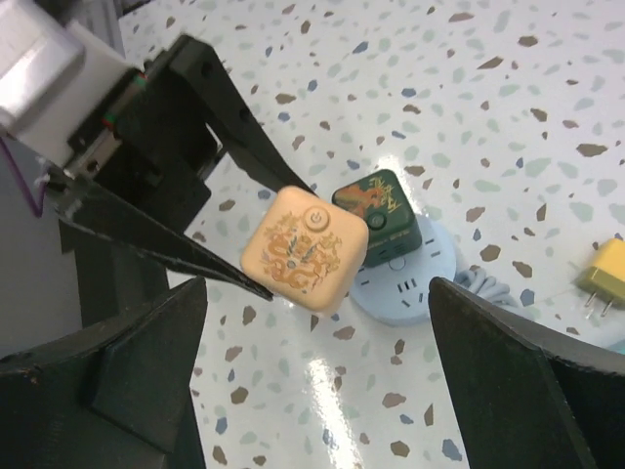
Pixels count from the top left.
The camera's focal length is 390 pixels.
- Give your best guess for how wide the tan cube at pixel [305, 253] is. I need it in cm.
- around 5.9 centimeters
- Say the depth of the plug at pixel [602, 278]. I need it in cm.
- around 30.3 centimeters
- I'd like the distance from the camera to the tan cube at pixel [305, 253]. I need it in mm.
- around 203 millimeters
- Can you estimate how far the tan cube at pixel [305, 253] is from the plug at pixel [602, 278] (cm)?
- around 25.5 centimeters
